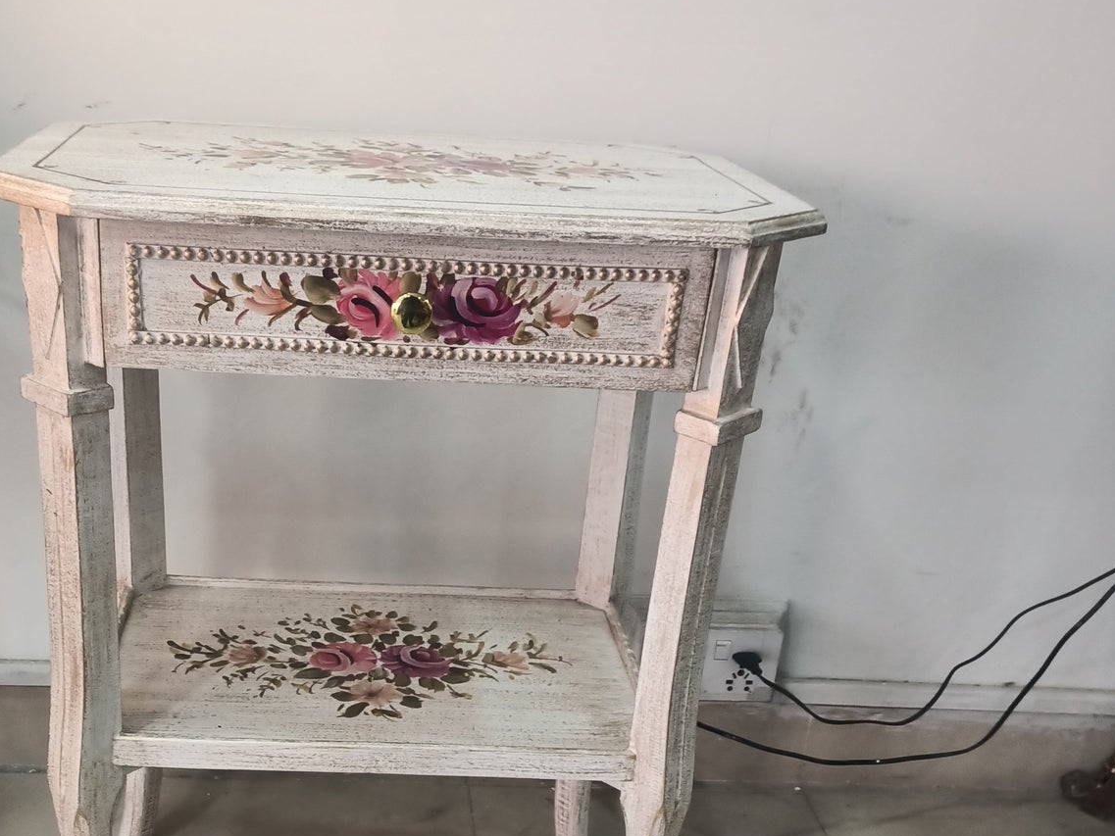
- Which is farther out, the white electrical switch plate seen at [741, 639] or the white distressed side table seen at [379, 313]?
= white electrical switch plate
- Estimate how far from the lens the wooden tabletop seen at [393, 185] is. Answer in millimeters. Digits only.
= 1375
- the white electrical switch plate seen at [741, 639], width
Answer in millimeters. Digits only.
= 72
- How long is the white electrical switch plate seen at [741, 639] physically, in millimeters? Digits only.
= 102
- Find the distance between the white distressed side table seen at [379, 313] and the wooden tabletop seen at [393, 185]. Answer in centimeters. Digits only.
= 9.8
